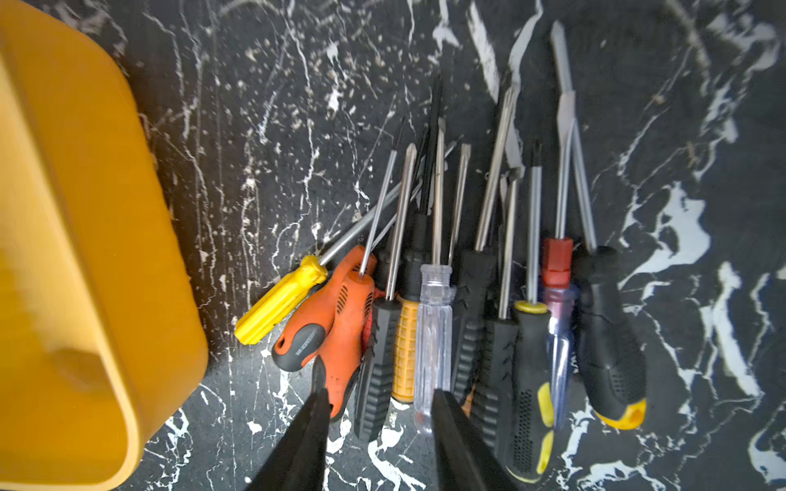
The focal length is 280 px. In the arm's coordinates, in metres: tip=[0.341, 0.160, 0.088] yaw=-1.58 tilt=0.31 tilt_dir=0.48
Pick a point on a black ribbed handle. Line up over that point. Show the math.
Black ribbed handle: pixel (377, 361)
Spot straight below the gripper: (397, 336)
Offset right in the picture ≈ -0.010 m
Offset up in the picture ≈ -0.011 m
Picture right, in the arm's axes = (cos(yaw), sin(yaw)) = (cos(-1.58), sin(-1.58)) = (-0.009, -1.000)
Picture up, in the arm's axes = (-sin(yaw), cos(yaw)) = (1.000, -0.009)
Move = offset right * picture right + offset up * picture up = -0.010 * (-0.009, -1.000) + (-0.011) * (1.000, -0.009) = (-0.011, 0.010) m
Target = tip + move = (0.341, 0.160) + (-0.011, 0.010) = (0.330, 0.170) m
Distance to move = sqrt((-0.011)^2 + 0.010^2) = 0.015 m
Lined up before the move (within 0.02 m)? 0.015 < 0.02, so yes
